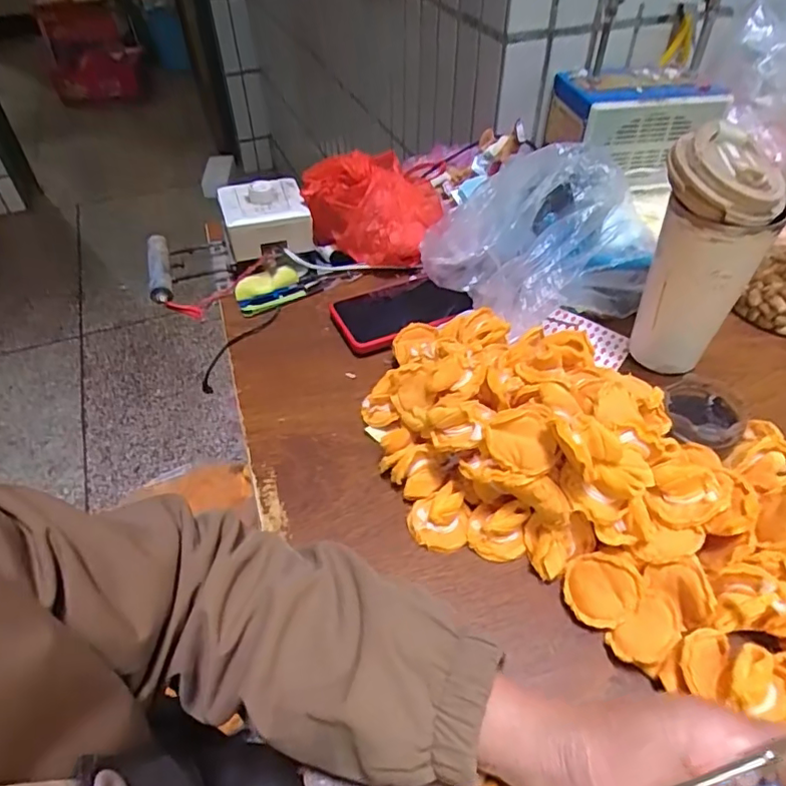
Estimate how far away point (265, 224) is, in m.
0.585
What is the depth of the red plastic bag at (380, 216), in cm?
63.3
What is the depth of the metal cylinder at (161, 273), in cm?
63.2
